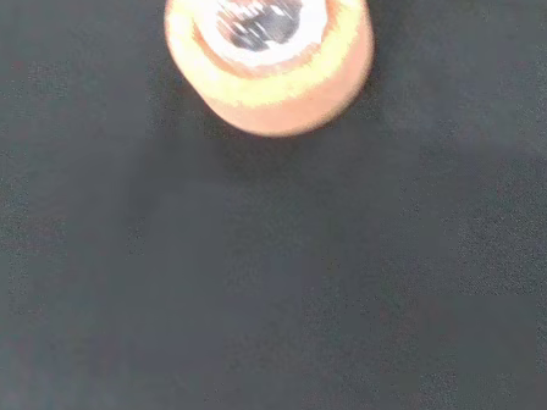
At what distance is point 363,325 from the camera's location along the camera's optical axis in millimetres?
283

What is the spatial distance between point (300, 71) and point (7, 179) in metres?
0.144

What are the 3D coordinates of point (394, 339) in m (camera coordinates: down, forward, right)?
(0.051, 0.279, 0.046)

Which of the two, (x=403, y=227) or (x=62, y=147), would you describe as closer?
(x=403, y=227)

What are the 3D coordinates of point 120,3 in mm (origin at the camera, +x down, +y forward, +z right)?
(-94, 349, -71)

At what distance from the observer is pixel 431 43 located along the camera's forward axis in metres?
0.308

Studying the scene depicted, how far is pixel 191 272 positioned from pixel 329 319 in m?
0.060

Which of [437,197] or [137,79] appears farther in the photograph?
[137,79]

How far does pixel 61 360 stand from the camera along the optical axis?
308mm

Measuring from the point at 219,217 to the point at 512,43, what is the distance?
139mm

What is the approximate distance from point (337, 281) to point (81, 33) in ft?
0.551

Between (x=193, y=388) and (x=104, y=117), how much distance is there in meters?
0.126

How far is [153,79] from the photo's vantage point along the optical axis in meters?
0.334

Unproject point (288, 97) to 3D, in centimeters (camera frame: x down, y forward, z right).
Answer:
(-4.1, 28.3, 0.6)

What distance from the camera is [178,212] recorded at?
12.35 inches

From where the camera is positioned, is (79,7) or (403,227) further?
(79,7)

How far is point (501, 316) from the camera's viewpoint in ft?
0.895

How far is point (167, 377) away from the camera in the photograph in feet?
0.970

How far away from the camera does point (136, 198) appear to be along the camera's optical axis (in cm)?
32.0

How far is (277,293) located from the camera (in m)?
0.294
